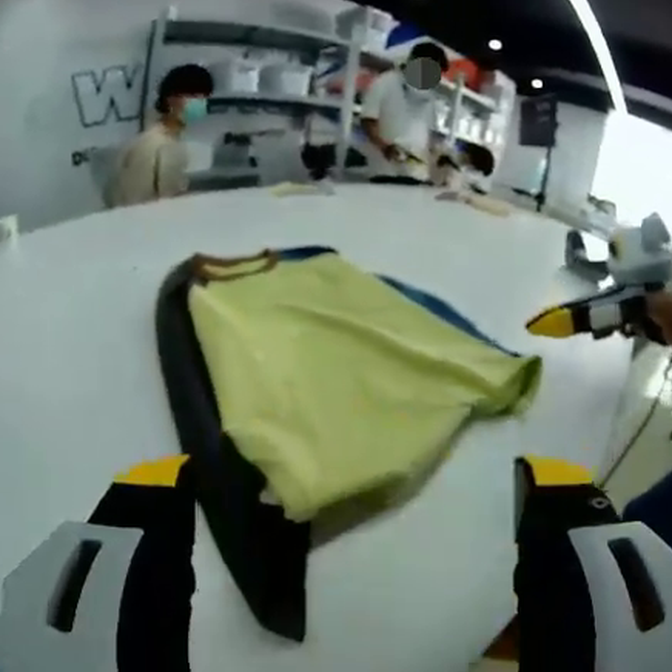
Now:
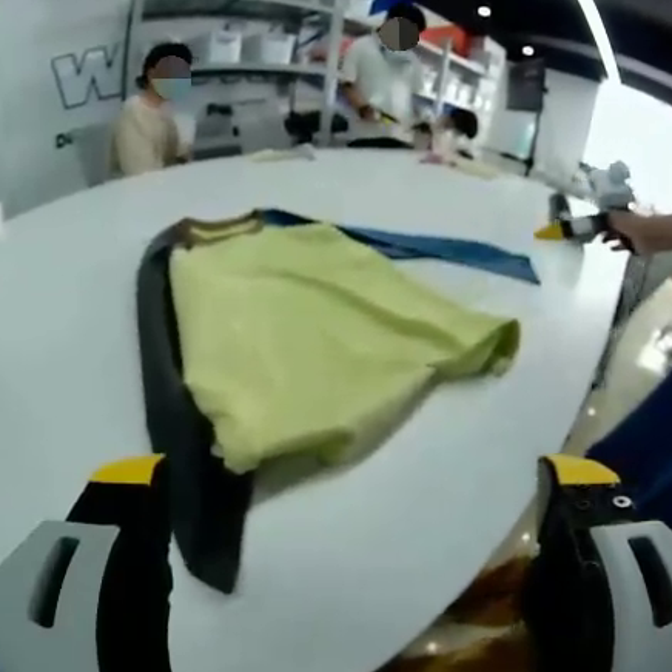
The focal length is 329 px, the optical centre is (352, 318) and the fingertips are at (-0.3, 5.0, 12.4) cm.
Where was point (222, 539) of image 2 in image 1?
[286, 591]
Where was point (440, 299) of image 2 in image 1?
[463, 339]
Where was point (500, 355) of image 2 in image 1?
[522, 393]
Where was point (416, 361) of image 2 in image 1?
[448, 402]
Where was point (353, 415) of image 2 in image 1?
[396, 458]
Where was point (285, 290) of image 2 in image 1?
[312, 332]
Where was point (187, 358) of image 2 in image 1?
[222, 402]
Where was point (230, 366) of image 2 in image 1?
[268, 409]
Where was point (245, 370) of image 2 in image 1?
[284, 414]
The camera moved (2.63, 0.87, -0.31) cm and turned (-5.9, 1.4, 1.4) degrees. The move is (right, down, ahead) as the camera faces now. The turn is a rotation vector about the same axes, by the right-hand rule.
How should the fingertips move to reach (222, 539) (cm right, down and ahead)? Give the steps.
Same point in image 1: (286, 591)
Lens distortion: too large to triangulate
Depth by eye ~ 13.9 cm
Right of the camera ~ -7.1 cm
Down from the camera ~ 12.1 cm
Offset = (right, down, depth) - fingertips = (-7.1, 12.1, 13.9) - (-0.3, 5.0, 12.4) = (-6.8, 7.1, 1.5) cm
Between the fingers? no
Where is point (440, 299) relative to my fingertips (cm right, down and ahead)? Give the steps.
Same point in image 1: (463, 339)
Lens distortion: too large to triangulate
Depth by eye ~ 35.2 cm
Right of the camera ~ 9.6 cm
Down from the camera ~ -2.0 cm
Offset = (right, down, depth) - fingertips = (9.6, -2.0, 35.2) - (-0.3, 5.0, 12.4) = (9.9, -7.0, 22.8) cm
Between the fingers? no
